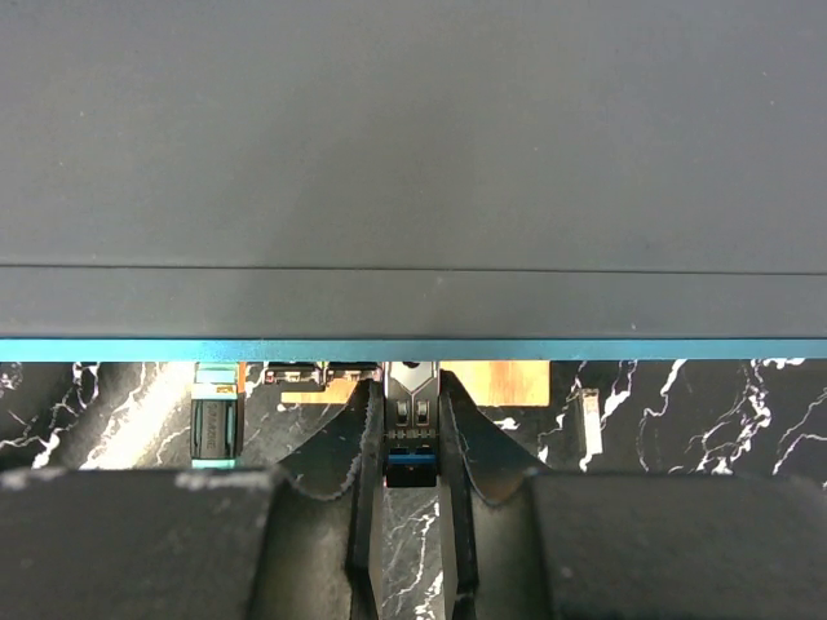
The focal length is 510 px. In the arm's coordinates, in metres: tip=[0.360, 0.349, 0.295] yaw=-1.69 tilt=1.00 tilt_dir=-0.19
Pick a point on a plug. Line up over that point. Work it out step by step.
Plug: pixel (414, 420)
Spot straight below the gripper: (412, 381)
Gap right in the image ≈ -0.002 m
Gap up in the image ≈ -0.009 m
Image right, in the arm's axes = (cos(yaw), sin(yaw)) = (cos(-1.69), sin(-1.69)) = (-0.119, -0.993)
Image up, in the arm's axes = (-sin(yaw), cos(yaw)) = (0.993, -0.119)
Move = gap right × image right + gap up × image up = -0.002 × (-0.119, -0.993) + (-0.009) × (0.993, -0.119) = (-0.009, 0.003) m
New position = tip + move = (0.360, 0.349) + (-0.009, 0.003) = (0.351, 0.352) m
Length of the move = √((-0.009)² + 0.003²) = 0.009 m
Already lined up (within 0.02 m)? 0.009 < 0.02, so yes
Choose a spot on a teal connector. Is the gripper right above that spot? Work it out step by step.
Teal connector: pixel (216, 420)
Spot straight below the gripper: (412, 381)
Gap right in the image ≈ -0.052 m
Gap up in the image ≈ -0.010 m
Image right, in the arm's axes = (cos(yaw), sin(yaw)) = (cos(-1.69), sin(-1.69)) = (-0.119, -0.993)
Image up, in the arm's axes = (-sin(yaw), cos(yaw)) = (0.993, -0.119)
Move = gap right × image right + gap up × image up = -0.052 × (-0.119, -0.993) + (-0.010) × (0.993, -0.119) = (-0.004, 0.053) m
New position = tip + move = (0.360, 0.349) + (-0.004, 0.053) = (0.356, 0.402) m
Length of the move = √((-0.004)² + 0.053²) = 0.053 m
Lined up (within 0.02 m)? 0.053 ≥ 0.02, so no
